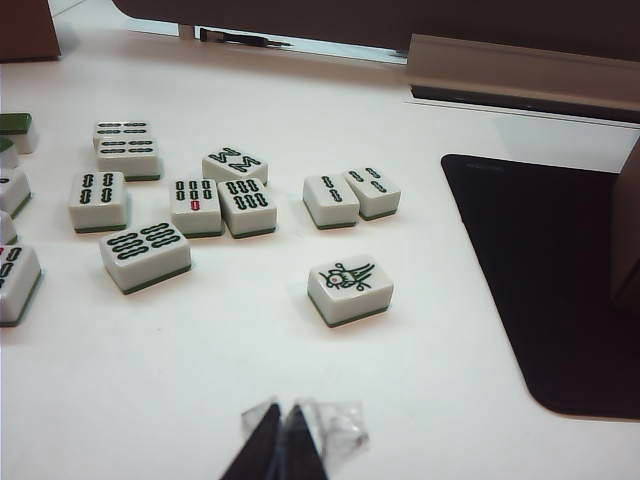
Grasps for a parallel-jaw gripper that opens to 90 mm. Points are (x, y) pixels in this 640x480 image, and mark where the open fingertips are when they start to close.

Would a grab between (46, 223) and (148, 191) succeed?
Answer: Yes

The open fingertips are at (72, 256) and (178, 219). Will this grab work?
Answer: No

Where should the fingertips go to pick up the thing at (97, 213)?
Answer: [[58, 211], [144, 205]]

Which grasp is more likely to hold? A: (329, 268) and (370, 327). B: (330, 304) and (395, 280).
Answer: A

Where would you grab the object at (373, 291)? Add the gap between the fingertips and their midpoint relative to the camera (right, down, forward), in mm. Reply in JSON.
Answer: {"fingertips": [[320, 258], [384, 340]], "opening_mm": 77, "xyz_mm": [13, 34, 282]}

